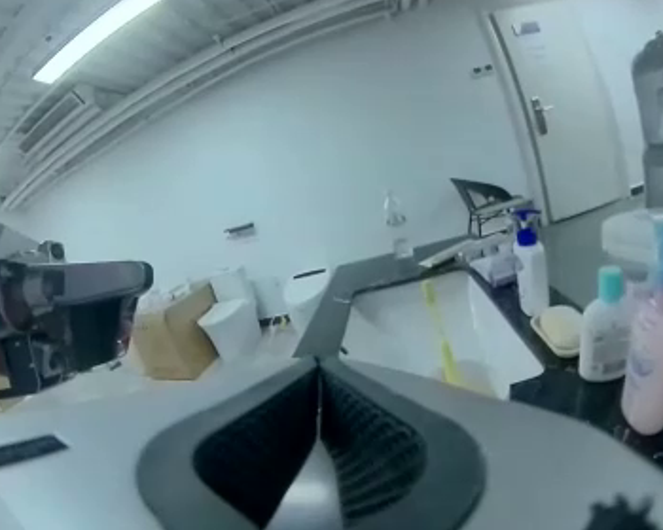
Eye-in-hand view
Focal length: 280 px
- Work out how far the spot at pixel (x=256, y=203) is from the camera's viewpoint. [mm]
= 2593
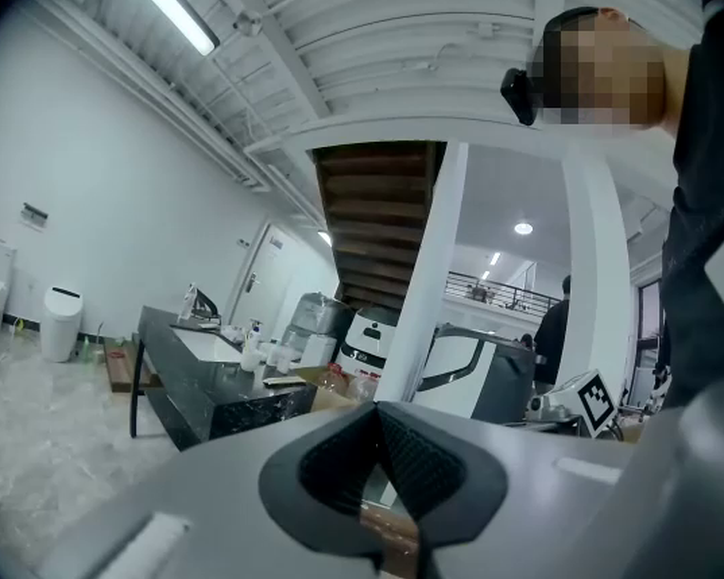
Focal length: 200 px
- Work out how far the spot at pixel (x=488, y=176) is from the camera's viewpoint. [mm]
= 3615
